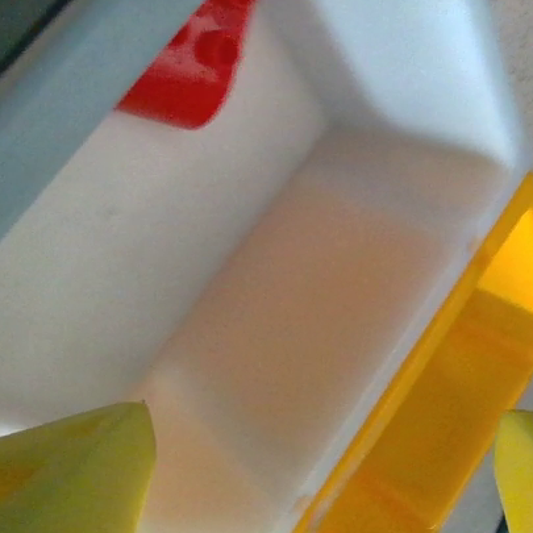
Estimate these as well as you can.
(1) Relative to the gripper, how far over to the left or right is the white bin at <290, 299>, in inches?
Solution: 0.4 in left
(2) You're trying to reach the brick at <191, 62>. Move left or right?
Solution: left
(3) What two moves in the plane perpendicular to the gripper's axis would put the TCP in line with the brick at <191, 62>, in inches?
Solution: 1.3 in left, 2.2 in up
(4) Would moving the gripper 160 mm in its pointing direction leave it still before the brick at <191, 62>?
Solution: no
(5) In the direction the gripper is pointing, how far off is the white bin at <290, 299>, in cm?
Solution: 7.2 cm
